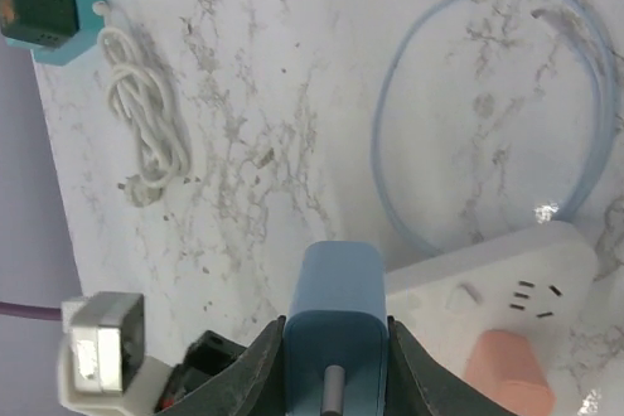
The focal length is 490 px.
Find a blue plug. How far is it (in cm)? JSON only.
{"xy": [335, 327], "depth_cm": 12.6}
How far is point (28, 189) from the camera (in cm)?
74.2
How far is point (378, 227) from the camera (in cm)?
34.1
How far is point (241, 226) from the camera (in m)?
0.445
